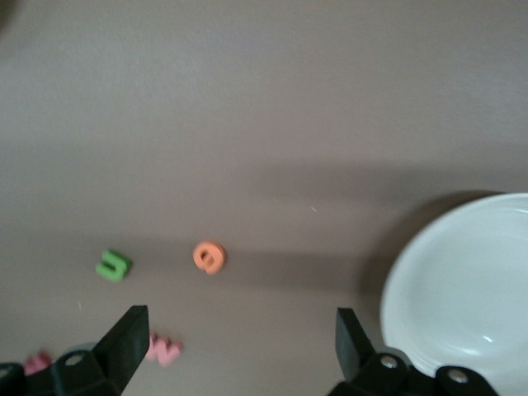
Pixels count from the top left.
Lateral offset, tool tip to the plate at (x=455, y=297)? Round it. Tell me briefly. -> 7 inches right, approximately.
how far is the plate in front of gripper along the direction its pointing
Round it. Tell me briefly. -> 4 inches ahead.
